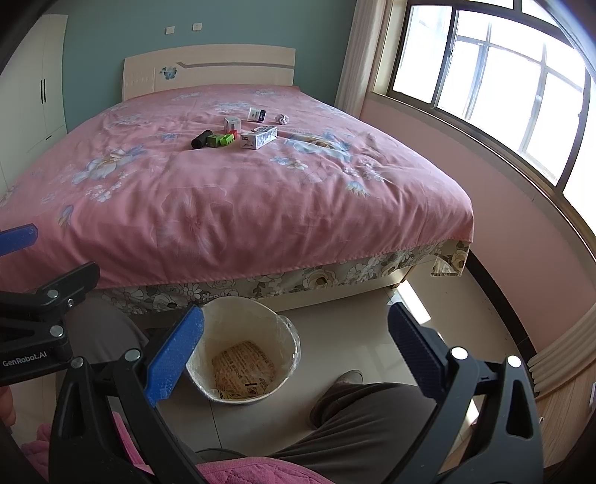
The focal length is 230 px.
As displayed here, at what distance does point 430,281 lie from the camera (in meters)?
1.046

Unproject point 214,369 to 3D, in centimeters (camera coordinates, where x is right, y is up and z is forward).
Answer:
(-24.6, -38.3, 59.0)

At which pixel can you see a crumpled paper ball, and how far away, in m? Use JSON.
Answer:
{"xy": [282, 118], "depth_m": 0.752}

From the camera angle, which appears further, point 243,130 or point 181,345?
point 243,130

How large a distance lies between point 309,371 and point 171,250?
582mm

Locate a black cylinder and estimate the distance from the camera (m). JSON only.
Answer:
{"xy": [201, 139], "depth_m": 0.525}

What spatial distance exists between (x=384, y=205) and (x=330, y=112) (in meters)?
0.881

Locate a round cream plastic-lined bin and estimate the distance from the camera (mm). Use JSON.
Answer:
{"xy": [287, 335], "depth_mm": 466}

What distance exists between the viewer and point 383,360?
28.46 inches

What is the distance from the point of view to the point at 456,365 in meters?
0.058

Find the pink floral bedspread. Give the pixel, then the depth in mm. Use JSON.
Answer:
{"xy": [231, 194], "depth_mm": 390}

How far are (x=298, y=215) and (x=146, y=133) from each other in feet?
2.155

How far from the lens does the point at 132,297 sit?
39.6cm

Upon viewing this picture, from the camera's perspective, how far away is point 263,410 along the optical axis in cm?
56.0

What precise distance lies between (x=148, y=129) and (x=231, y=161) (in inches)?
19.36

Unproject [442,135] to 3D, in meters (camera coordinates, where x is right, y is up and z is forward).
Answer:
(1.009, 0.745, 1.195)

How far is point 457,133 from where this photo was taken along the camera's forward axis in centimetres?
107.6

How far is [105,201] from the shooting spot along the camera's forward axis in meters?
0.316

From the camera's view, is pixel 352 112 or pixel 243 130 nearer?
pixel 243 130

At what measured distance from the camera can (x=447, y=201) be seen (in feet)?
1.812

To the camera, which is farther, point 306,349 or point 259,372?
point 306,349
